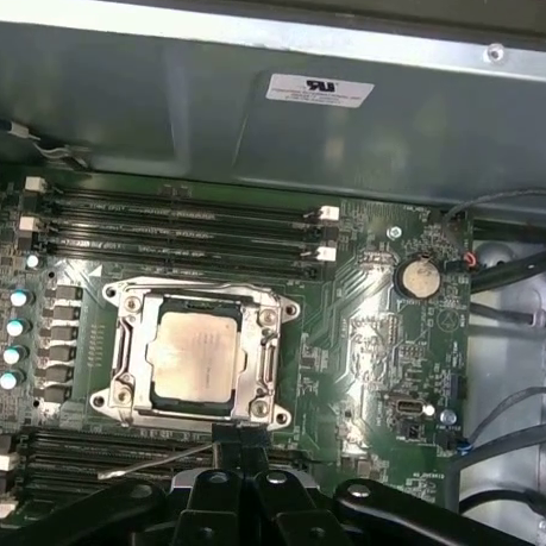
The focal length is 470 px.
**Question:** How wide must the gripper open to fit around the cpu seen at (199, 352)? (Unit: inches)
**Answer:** Something like 1.8 inches.

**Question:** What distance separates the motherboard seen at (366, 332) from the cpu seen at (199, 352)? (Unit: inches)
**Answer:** It comes to 3.6 inches.

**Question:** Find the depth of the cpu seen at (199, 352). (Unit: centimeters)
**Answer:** Maybe 23.9 centimeters.

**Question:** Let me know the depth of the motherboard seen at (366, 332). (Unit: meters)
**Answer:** Somewhere near 0.251 meters.

